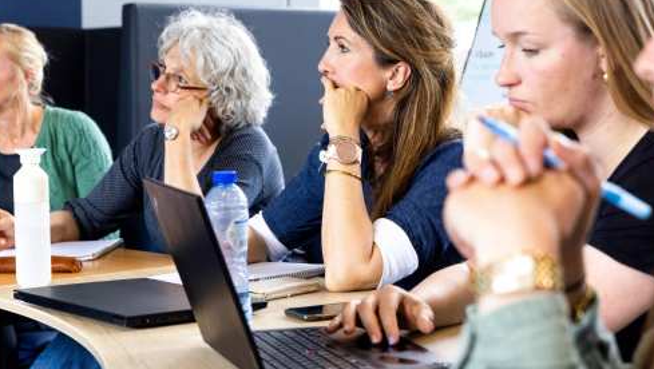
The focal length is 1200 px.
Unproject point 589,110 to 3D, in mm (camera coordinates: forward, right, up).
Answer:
(1603, 349, 99)

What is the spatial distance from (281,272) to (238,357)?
73 centimetres

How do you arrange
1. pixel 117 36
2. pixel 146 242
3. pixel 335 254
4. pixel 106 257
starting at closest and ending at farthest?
pixel 335 254
pixel 106 257
pixel 146 242
pixel 117 36

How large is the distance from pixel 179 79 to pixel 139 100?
67 cm

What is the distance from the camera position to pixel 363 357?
4.50ft

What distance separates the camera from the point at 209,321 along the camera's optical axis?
1452mm

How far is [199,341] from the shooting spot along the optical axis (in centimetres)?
156

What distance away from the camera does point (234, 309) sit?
4.22 feet

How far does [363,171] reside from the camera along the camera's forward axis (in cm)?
223

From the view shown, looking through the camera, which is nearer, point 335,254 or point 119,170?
point 335,254

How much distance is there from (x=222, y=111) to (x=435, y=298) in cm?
122

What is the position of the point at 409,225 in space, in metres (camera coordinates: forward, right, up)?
(2.02, 0.14, -0.07)

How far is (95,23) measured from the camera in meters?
4.99

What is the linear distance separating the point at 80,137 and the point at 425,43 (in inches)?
60.9

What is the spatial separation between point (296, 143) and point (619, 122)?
2.21 metres

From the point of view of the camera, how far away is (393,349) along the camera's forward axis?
1.42m

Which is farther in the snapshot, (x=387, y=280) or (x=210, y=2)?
(x=210, y=2)

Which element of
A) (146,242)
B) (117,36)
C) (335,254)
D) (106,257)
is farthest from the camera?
(117,36)

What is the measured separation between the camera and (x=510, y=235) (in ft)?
2.91

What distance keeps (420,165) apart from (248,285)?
50 cm

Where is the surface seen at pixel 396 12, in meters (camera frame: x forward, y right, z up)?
(2.19, 0.13, 0.31)

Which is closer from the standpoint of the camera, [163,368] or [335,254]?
[163,368]

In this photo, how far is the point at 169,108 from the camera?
277 centimetres
